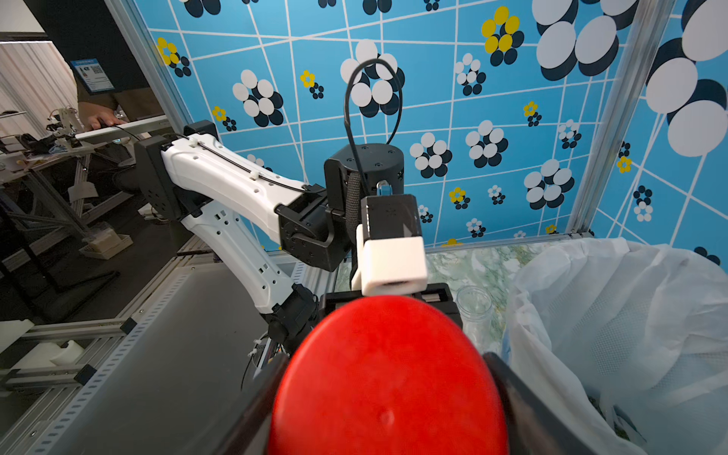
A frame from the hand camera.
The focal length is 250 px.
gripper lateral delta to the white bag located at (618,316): 30.7 cm to the right
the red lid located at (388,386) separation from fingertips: 3.0 cm
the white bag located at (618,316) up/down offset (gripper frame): 16.0 cm down
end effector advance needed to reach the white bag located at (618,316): 18.2 cm
